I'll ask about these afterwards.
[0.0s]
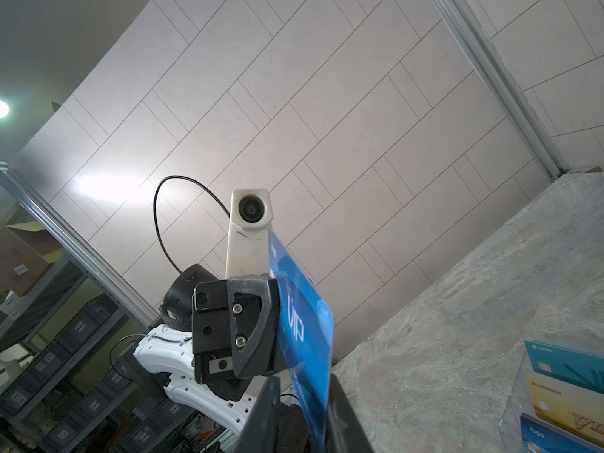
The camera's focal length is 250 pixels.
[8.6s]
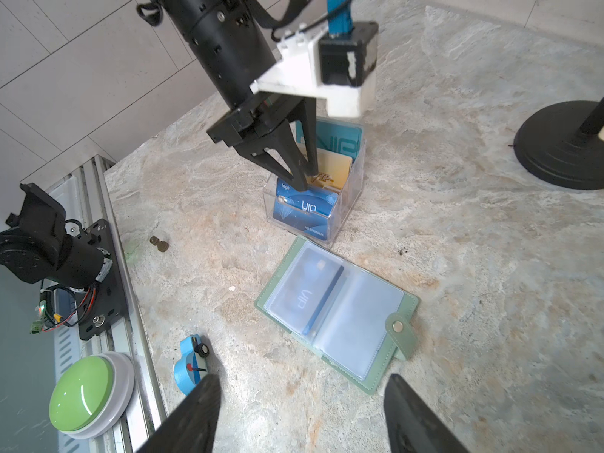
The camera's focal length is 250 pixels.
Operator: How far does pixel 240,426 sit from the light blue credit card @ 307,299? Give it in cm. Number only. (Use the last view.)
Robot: 14.1
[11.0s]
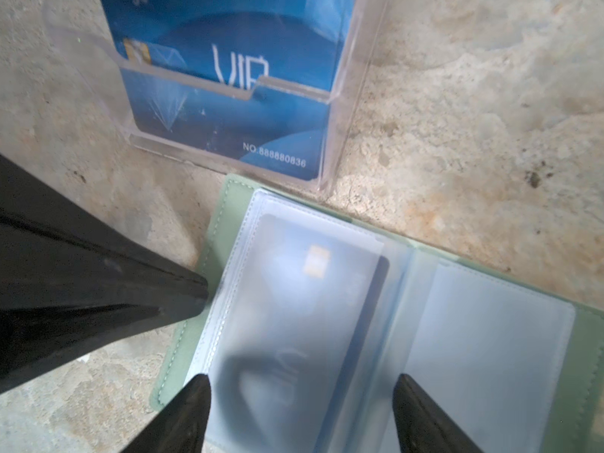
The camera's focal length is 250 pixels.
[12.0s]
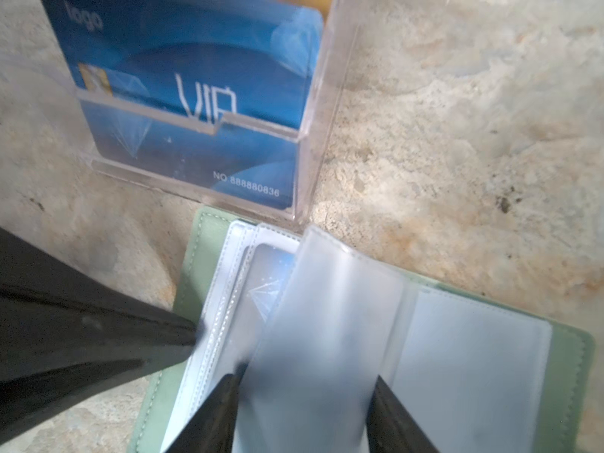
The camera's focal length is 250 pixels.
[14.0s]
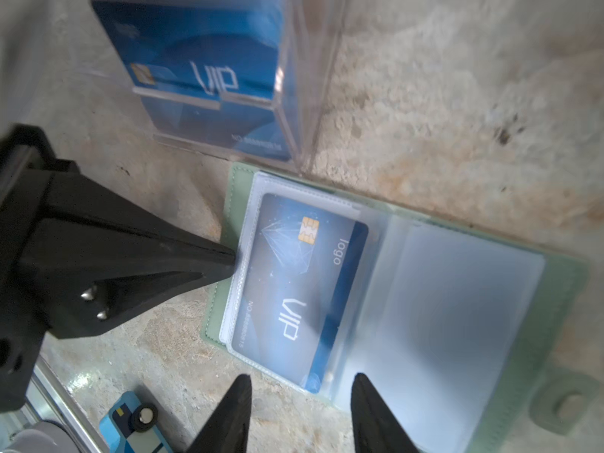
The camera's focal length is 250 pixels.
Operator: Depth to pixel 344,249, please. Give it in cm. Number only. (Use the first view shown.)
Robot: 68.6
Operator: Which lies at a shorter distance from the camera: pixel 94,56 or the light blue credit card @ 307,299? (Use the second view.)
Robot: light blue credit card @ 307,299
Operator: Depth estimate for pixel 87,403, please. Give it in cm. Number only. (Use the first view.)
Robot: 192.5
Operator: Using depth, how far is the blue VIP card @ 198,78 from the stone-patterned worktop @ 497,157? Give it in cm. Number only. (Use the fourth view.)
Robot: 11.9
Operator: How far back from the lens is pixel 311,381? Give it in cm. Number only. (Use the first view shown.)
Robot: 8.2
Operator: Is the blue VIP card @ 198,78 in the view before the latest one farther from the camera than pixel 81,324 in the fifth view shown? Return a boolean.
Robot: False
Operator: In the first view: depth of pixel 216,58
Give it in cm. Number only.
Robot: 63.6
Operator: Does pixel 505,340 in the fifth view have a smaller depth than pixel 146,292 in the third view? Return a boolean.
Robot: False
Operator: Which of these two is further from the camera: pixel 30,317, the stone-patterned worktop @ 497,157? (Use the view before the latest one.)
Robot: stone-patterned worktop @ 497,157
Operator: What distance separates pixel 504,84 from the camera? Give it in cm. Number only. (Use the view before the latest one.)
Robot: 11.5
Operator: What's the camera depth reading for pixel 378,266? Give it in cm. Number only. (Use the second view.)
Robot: 29.8
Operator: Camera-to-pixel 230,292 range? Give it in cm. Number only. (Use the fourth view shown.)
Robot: 10.1
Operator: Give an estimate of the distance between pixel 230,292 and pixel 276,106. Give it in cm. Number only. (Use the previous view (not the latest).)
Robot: 6.6
